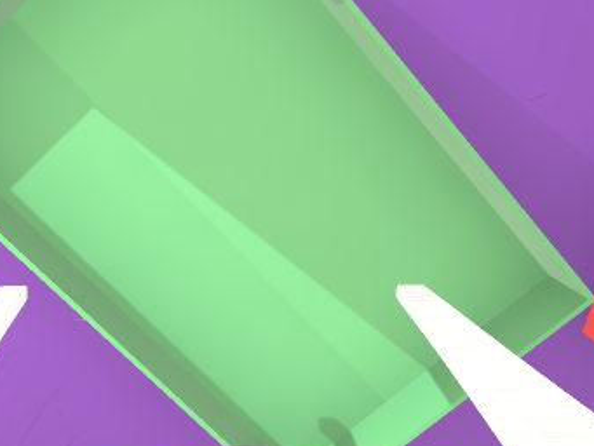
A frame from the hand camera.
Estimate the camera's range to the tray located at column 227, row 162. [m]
0.215 metres
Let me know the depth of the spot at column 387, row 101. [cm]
22.0 centimetres
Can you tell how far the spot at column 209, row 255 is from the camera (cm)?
22.5 centimetres
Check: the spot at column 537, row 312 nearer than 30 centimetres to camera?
Yes
